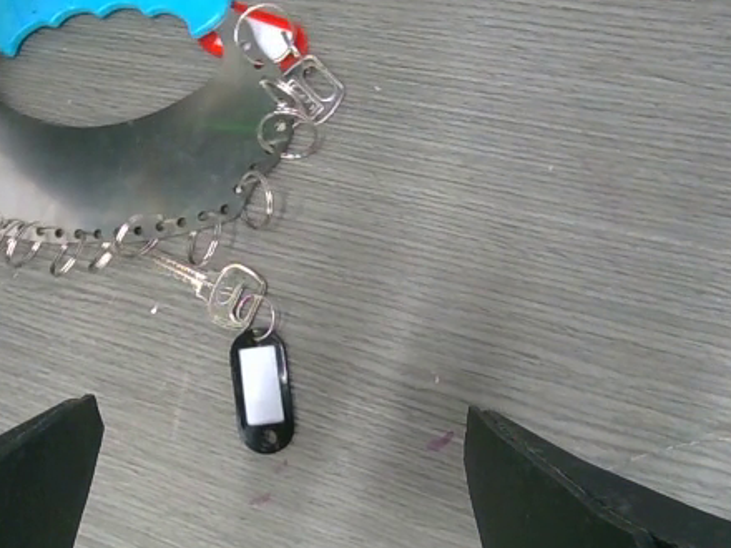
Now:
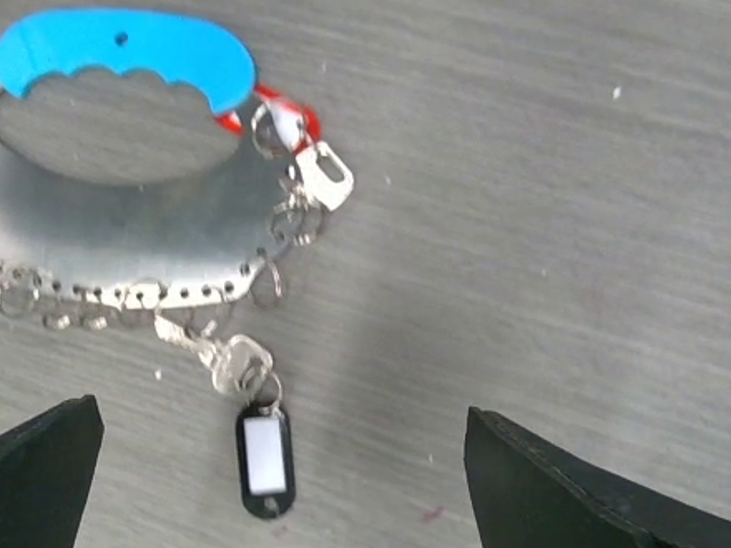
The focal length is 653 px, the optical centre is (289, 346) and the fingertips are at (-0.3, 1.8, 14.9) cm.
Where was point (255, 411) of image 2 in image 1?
[249, 339]
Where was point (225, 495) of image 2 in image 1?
[224, 431]
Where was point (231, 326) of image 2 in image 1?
[225, 252]
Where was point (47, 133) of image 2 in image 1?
[42, 82]
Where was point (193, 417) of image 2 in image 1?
[190, 351]
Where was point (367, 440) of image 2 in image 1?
[369, 364]
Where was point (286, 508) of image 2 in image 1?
[286, 442]
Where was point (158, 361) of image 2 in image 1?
[154, 296]
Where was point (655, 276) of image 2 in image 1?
[680, 160]
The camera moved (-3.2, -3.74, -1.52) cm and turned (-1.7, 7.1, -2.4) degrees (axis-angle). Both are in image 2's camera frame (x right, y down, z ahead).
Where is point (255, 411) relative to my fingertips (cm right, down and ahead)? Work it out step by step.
Same point in image 1: (249, 339)
Lens distortion: small
Corrected for the turn = (249, 339) rotated by (1.7, -7.1, 2.4) degrees = (167, 316)
Parallax in y = 316 − 411 = -95 px
Pixels from centre = 316 − 346 = -30 px
Depth = (focal length × move down − pixels from centre × move ahead) / parallax = (653 × (-3.74) − (-30) × (-1.52)) / (-95) = (-2442.22 − 45.6) / (-95) = -2487.82 / (-95) = 26.2 cm
Right of the camera = (x − centre x) × depth / focal length = (255 − 289) × 26.2 / 653 = -1.4 cm
Down from the camera = (y − centre y) × depth / focal length = (411 − 346) × 26.2 / 653 = 2.6 cm
From the fingertips = (right, down, depth) − fingertips = (-1.4, 2.6, 26.2) − (-0.3, 1.8, 14.9) = (-1.1, 0.8, 11.3) cm
Between the fingers? no
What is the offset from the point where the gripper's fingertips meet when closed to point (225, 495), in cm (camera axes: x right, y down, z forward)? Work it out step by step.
Same point in image 1: (224, 431)
Lens distortion: small
Corrected for the turn = (224, 431) rotated by (1.7, -7.1, 2.4) degrees = (138, 408)
Parallax in x = 138 − 225 = -87 px
Pixels from centre = 138 − 289 = -151 px
Depth = (focal length × move right − pixels from centre × move ahead) / parallax = (653 × (-3.2) − (-151) × (-1.52)) / (-87) = (-2089.6 − 229.52) / (-87) = -2319.12 / (-87) = 26.7 cm
Right of the camera = (x − centre x) × depth / focal length = (225 − 289) × 26.7 / 653 = -2.6 cm
Down from the camera = (y − centre y) × depth / focal length = (495 − 346) × 26.7 / 653 = 6.1 cm
From the fingertips = (right, down, depth) − fingertips = (-2.6, 6.1, 26.7) − (-0.3, 1.8, 14.9) = (-2.3, 4.3, 11.8) cm
Between the fingers? no
